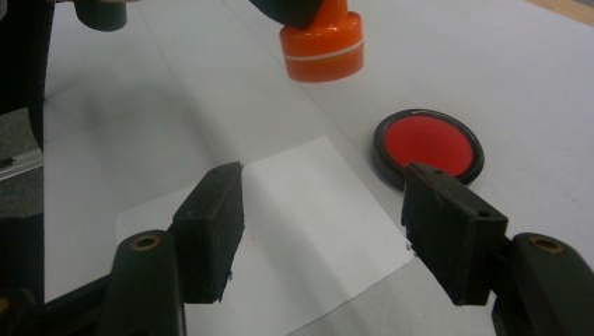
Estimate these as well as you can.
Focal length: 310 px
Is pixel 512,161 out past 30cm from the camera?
no
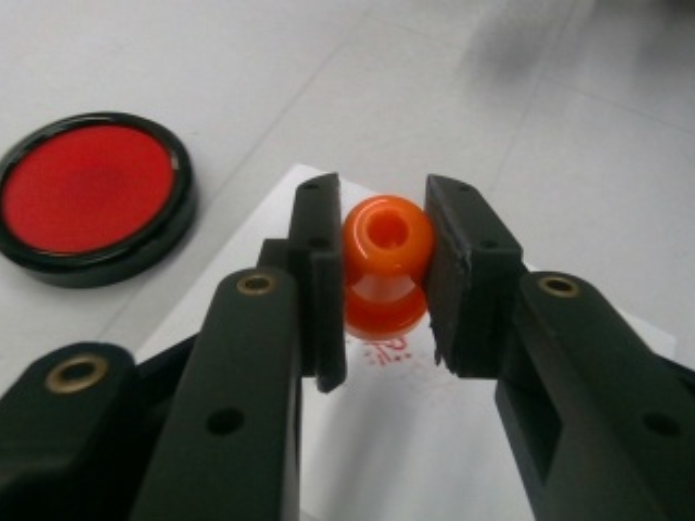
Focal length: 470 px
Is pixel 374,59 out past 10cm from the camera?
yes
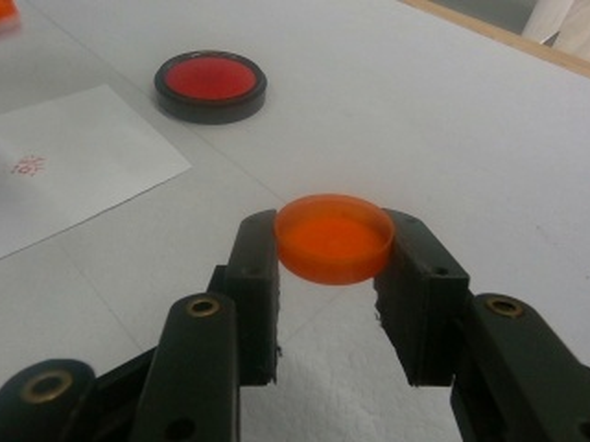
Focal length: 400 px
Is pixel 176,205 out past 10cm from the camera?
yes
